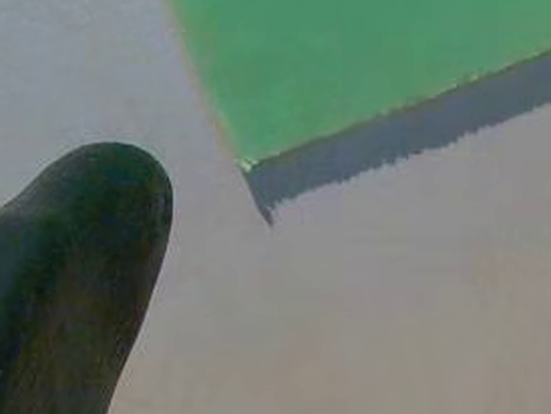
Looking at this photo, is the surface at (487, 326) farther from the camera than the surface at (290, 218)? True or false?
=> true
Need the farther of the surface at (39, 117) and the surface at (87, 212) from the camera.
=> the surface at (39, 117)
Depth reading at the surface at (39, 384)? Round it.
=> 7cm
